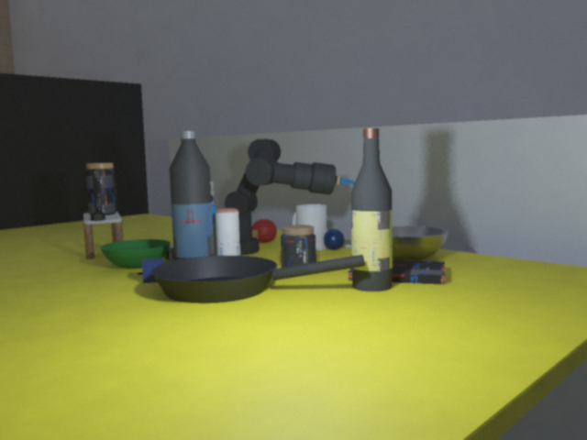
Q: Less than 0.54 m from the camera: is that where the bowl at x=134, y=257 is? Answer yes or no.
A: no
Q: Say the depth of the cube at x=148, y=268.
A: 1.13 m
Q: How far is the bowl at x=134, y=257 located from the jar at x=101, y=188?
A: 0.34 m
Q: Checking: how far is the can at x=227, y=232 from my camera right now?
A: 1.23 m
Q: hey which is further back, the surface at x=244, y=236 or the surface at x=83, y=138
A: the surface at x=83, y=138
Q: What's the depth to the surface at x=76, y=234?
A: 1.85 m
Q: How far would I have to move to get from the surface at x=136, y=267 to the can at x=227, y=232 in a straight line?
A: 0.23 m
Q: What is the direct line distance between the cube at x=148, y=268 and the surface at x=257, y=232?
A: 0.47 m
